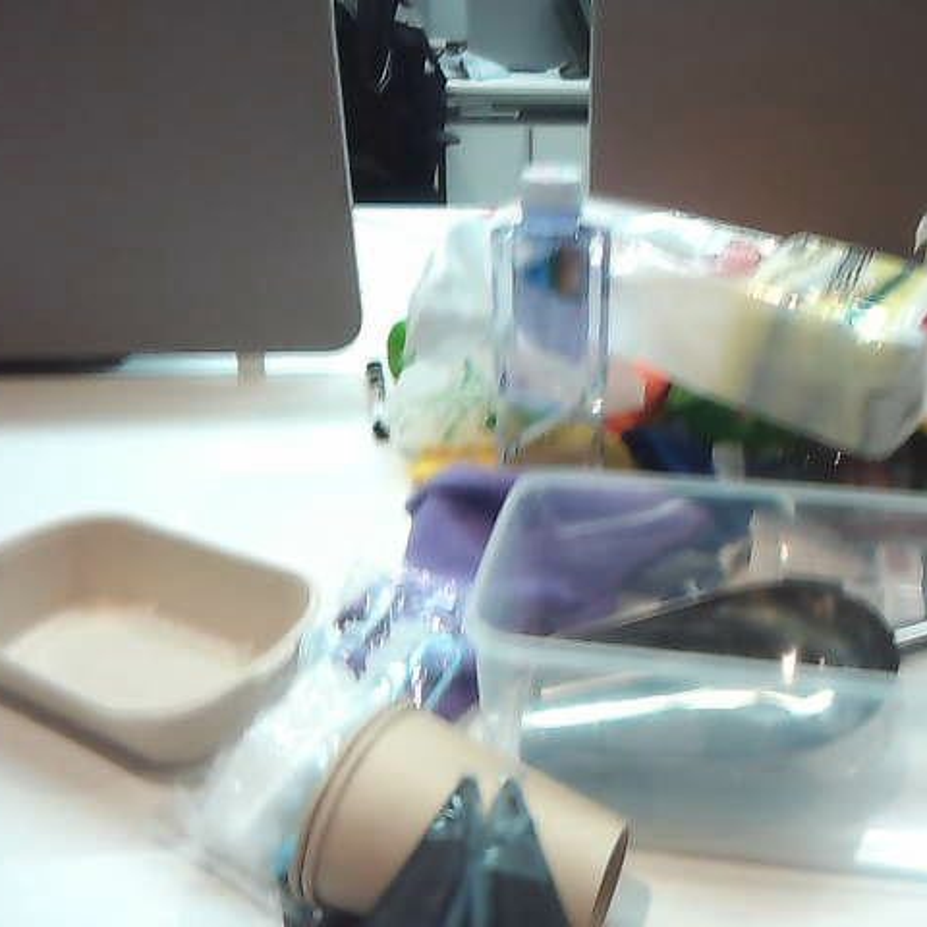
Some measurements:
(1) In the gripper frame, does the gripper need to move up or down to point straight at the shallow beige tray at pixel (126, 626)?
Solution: Down
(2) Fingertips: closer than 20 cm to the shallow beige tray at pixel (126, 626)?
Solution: No
